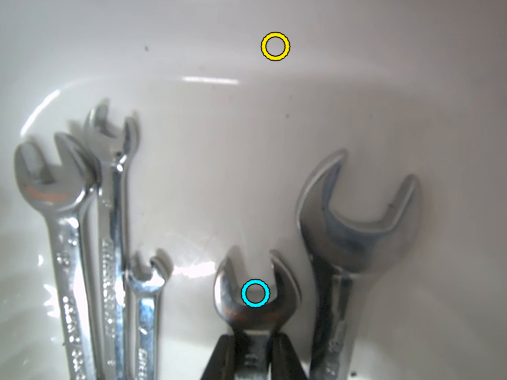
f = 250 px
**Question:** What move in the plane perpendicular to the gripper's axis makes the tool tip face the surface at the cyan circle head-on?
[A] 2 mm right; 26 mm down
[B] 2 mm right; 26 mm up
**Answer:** [B]

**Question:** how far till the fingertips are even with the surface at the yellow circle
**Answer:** 14 mm.

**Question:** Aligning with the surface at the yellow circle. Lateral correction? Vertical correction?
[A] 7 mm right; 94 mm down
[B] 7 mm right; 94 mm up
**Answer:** [B]

